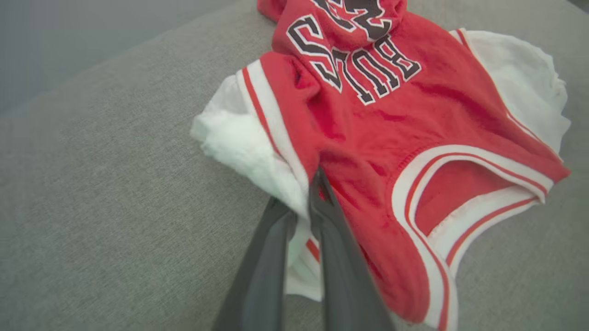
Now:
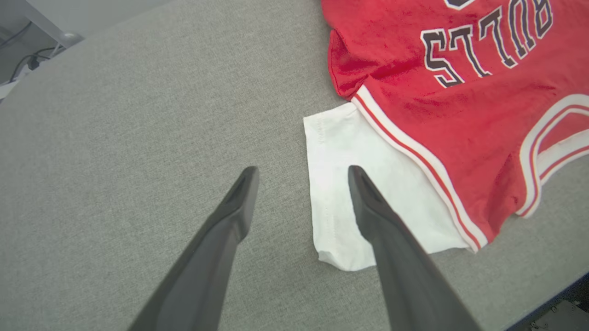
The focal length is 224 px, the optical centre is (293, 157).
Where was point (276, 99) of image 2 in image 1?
[149, 279]
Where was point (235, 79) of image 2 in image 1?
[80, 254]
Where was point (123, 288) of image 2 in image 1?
out of view
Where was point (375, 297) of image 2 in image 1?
out of view
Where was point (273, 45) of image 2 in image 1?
[139, 180]
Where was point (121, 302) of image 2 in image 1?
out of view
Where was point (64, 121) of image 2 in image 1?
out of view
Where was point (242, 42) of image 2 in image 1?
[90, 182]
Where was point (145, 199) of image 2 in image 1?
out of view
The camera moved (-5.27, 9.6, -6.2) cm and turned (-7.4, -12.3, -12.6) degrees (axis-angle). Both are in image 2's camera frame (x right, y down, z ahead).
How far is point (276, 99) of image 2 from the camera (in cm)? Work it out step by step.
Same point in image 1: (149, 279)
Lens distortion: small
Without the rotation = (149, 279) rotated by (7.4, 12.3, 12.6) degrees = (198, 210)
Shift in y = 210 - 99 = 111 px
Pixels from centre = 210 - 157 = 53 px
Depth = (focal length * move down - pixels from centre * move ahead) / shift = (224 * 9.6 - 53 * (-6.2)) / 111 = (2150.4 - (-328.6)) / 111 = 2479 / 111 = 22.3 cm
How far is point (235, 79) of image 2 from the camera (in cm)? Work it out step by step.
Same point in image 1: (80, 254)
Lens distortion: too large to triangulate
Depth ≈ 23.1 cm
